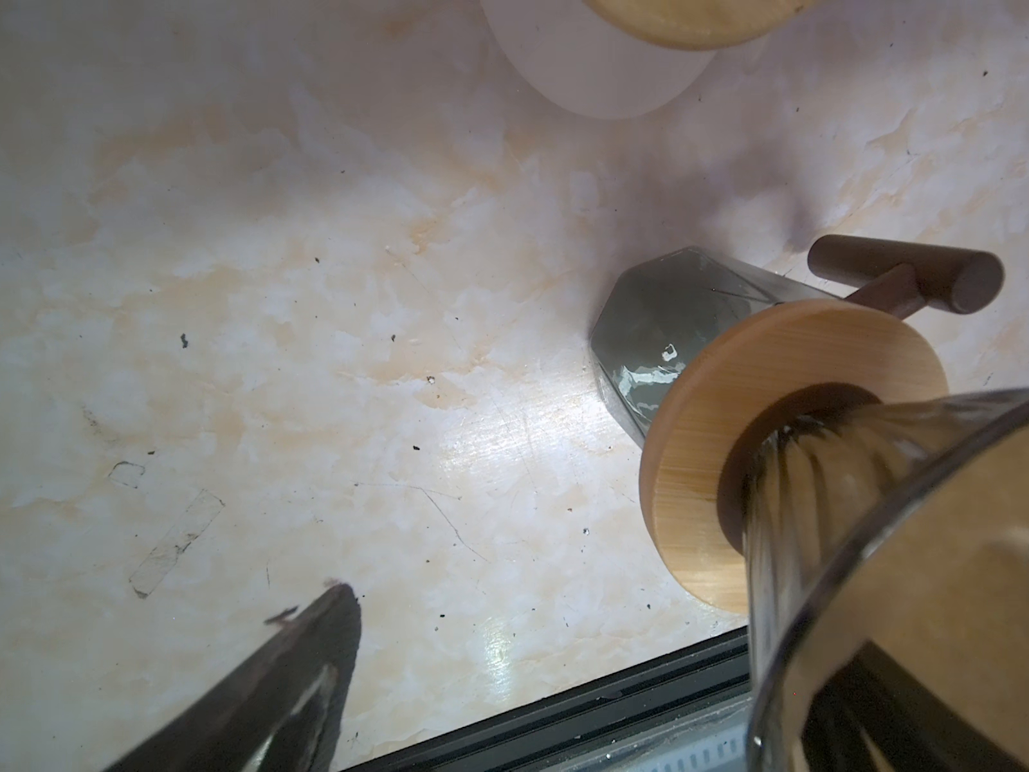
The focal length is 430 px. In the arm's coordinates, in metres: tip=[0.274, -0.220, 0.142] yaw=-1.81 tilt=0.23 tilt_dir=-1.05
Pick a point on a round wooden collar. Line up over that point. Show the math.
Round wooden collar: pixel (810, 355)
Going straight down, the gripper lands at: (514, 389)
Gap right in the image ~ 0.076 m
Gap up in the image ~ 0.043 m
Image right, in the arm's axes = (cos(yaw), sin(yaw)) = (cos(-1.81), sin(-1.81)) = (-0.237, -0.972)
Image up, in the arm's axes = (-sin(yaw), cos(yaw)) = (0.972, -0.237)
Move = gap right * image right + gap up * image up = 0.076 * (-0.237, -0.972) + 0.043 * (0.972, -0.237) = (0.024, -0.084) m
Goal = tip + move = (0.274, -0.220) + (0.024, -0.084) = (0.298, -0.304) m
Distance to move = sqrt(0.024**2 + (-0.084)**2) = 0.087 m
Lined up before moving (within 0.02 m)? 0.087 >= 0.02, so no
